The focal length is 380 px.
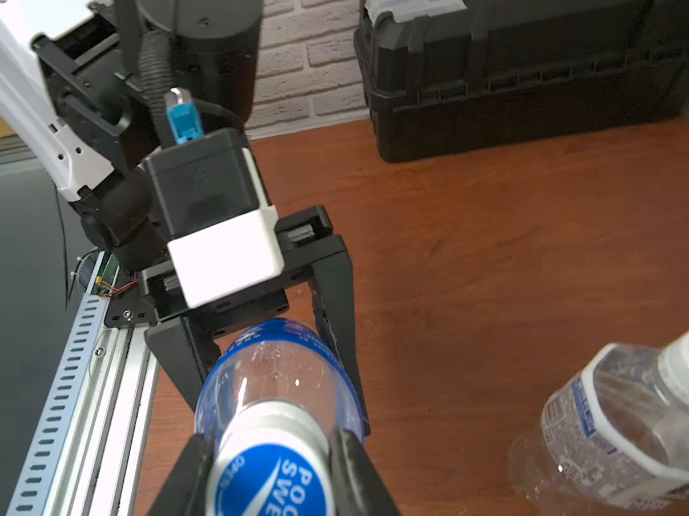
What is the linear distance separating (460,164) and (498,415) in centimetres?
32.0

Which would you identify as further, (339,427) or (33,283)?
(33,283)

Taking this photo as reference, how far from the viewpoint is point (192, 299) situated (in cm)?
11.2

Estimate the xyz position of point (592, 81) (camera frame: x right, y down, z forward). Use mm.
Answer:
(294, -203, 524)

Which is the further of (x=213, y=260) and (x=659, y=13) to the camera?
(x=659, y=13)

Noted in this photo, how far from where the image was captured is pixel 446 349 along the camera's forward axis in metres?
0.420

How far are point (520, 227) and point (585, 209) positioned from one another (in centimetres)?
8.0

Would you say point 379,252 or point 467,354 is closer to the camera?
point 467,354

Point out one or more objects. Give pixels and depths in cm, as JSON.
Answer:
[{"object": "round blue cap", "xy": [269, 513], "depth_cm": 7.9}]

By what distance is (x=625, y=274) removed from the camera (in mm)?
465

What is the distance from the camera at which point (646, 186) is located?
532 mm

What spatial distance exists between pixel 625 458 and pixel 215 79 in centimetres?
25.7

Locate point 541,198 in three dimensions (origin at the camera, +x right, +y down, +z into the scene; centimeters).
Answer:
(23.8, -7.2, 53.0)

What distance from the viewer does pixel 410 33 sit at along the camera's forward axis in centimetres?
45.9

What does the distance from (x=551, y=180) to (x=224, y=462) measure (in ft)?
1.841

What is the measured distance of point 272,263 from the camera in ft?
0.382

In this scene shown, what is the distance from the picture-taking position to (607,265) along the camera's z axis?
47.0cm

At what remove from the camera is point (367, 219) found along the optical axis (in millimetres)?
527
